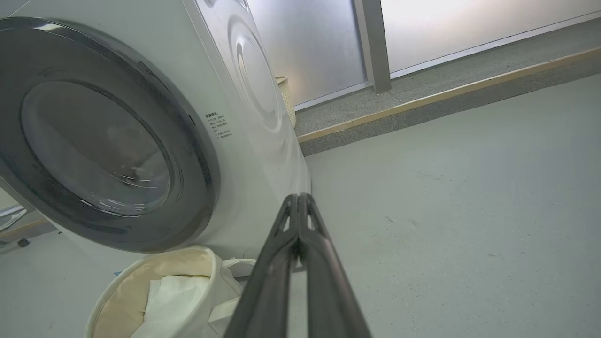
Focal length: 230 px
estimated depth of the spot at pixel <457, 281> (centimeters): 49.3
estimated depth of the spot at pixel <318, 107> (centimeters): 135.8
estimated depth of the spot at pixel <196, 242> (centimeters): 57.5
